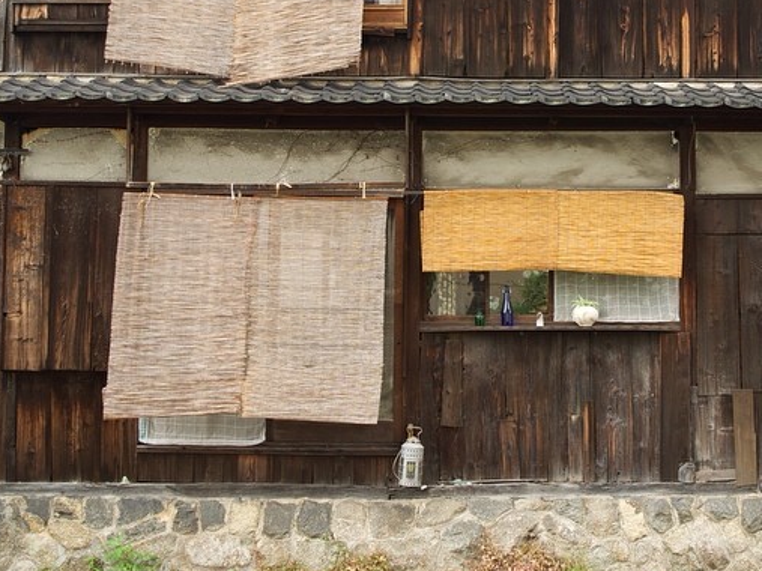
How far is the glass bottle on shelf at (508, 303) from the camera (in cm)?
925.0
